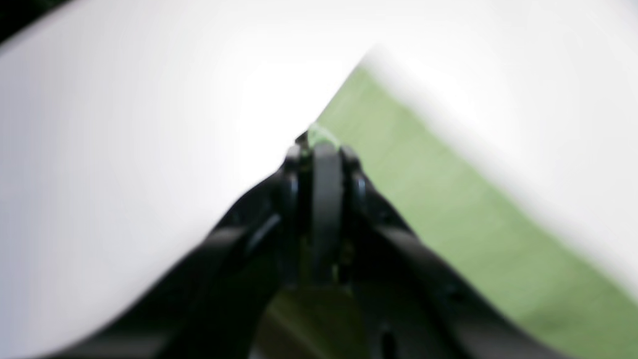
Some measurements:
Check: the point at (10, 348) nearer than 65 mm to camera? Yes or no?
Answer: no
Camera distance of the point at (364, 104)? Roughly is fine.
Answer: approx. 259 mm
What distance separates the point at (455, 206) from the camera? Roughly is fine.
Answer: approx. 251 mm
